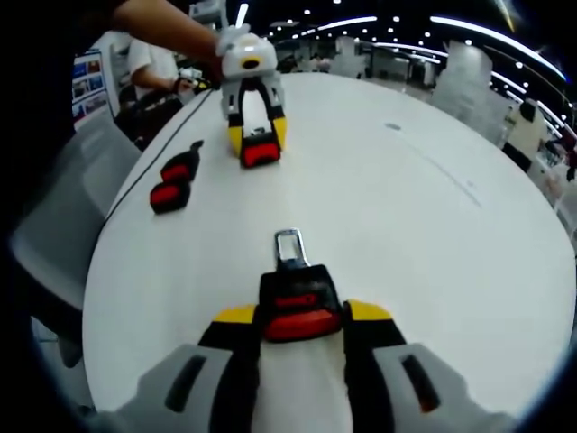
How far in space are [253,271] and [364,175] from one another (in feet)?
0.555

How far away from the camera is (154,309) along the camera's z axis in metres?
0.118

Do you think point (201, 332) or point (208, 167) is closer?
point (201, 332)

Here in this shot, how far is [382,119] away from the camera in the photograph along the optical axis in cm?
37.9

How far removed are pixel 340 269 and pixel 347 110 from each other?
1.431 feet

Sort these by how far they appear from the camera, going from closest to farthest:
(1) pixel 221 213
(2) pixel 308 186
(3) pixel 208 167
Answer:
(1) pixel 221 213 → (2) pixel 308 186 → (3) pixel 208 167

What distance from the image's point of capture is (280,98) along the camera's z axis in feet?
0.785

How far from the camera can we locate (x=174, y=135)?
408 mm

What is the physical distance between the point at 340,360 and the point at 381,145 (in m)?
0.304

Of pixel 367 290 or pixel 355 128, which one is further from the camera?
pixel 355 128

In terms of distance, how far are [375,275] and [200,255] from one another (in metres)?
0.150

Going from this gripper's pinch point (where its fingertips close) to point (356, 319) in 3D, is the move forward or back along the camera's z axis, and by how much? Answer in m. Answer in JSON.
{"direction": "back", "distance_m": 0.043}

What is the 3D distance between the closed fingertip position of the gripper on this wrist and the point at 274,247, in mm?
55

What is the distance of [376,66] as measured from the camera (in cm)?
392.8

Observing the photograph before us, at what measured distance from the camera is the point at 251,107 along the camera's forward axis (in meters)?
0.484

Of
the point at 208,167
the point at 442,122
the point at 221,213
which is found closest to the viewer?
the point at 221,213

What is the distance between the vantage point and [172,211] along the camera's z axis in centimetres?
19.8

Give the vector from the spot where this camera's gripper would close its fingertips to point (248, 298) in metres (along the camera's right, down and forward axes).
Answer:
(-0.039, -0.005, 0.003)

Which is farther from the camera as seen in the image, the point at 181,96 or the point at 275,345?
the point at 181,96

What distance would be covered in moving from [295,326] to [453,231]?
0.187 metres

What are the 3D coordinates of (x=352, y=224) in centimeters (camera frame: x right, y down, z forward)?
(5.2, 0.3, 17.0)

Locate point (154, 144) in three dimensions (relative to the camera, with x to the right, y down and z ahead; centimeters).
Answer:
(-39.7, -21.4, 39.3)

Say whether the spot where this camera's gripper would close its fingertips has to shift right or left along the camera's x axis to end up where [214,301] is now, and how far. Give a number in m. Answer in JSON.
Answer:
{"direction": "left", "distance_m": 0.067}

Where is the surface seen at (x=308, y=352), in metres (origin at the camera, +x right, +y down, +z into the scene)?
(0.008, 0.085, 0.101)

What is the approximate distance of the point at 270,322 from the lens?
0.300 feet

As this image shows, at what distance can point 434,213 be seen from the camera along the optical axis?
173 millimetres

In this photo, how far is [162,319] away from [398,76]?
645.7 cm
